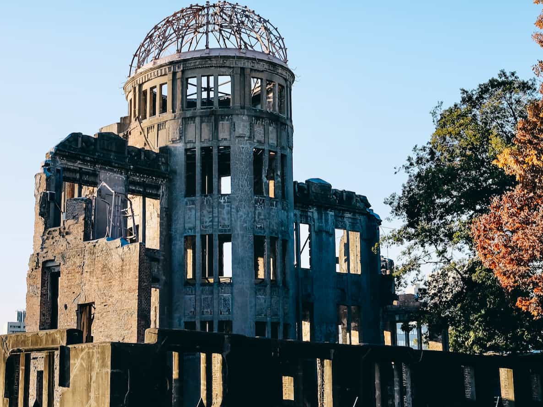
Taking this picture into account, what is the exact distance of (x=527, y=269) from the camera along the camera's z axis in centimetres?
2419

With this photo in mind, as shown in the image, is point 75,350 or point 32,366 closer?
point 75,350

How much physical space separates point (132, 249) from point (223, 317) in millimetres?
4801

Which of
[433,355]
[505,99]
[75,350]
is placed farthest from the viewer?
[505,99]

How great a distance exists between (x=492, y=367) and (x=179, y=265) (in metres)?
11.3

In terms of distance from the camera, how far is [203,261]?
106ft

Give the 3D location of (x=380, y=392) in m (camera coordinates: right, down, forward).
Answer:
(2.72, 4.72, 22.59)

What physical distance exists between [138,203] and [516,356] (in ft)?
45.8

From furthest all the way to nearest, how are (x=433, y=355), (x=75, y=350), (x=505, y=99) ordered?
(x=505, y=99), (x=433, y=355), (x=75, y=350)

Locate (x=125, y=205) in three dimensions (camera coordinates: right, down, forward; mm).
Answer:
(-5000, 78, 30547)

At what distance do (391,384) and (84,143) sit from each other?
1301cm

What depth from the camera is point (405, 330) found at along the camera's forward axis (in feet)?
118

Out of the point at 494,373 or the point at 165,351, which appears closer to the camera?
the point at 165,351

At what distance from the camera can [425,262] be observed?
3058cm

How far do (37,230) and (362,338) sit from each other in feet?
45.2

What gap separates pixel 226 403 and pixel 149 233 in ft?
48.5

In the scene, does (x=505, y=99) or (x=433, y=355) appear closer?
(x=433, y=355)

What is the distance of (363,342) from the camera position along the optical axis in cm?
3612

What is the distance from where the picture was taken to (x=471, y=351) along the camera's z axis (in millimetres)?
29528

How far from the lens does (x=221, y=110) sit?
1247 inches

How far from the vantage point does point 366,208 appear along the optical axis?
3779 centimetres

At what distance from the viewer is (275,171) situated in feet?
107

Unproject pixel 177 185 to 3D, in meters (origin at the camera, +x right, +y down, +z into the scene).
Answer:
(-3.37, -0.65, 31.97)
